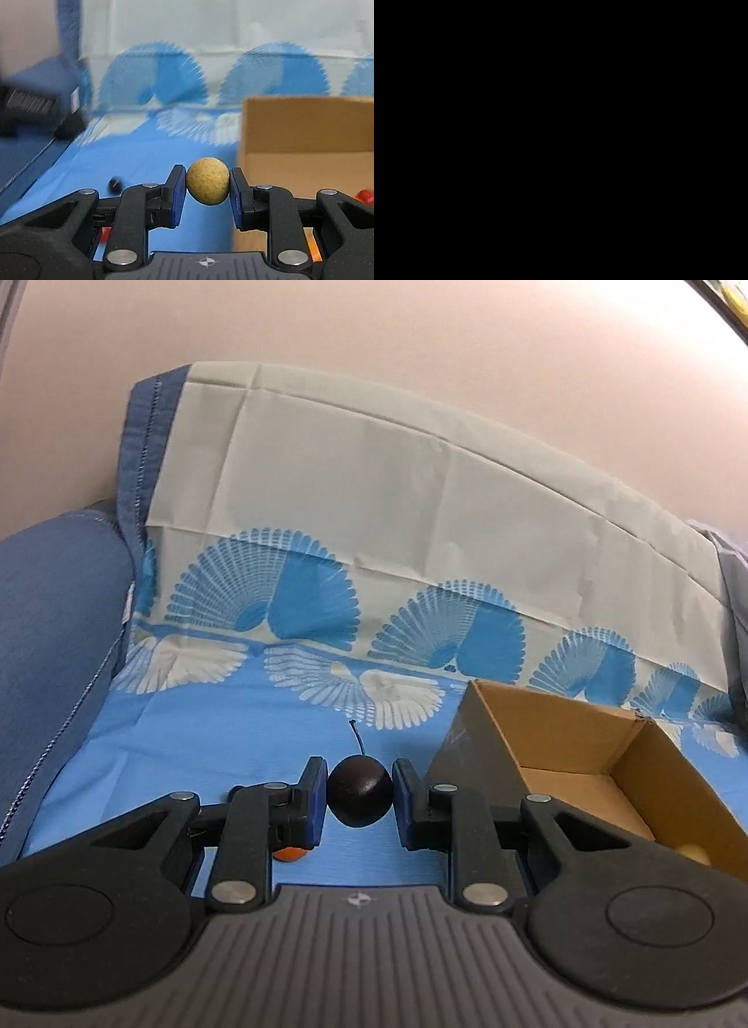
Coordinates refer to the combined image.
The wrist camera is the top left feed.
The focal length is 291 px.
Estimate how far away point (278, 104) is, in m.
0.439
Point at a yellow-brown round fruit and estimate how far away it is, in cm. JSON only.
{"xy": [208, 181], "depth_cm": 12.4}
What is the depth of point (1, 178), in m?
0.375
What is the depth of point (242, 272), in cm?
5.3
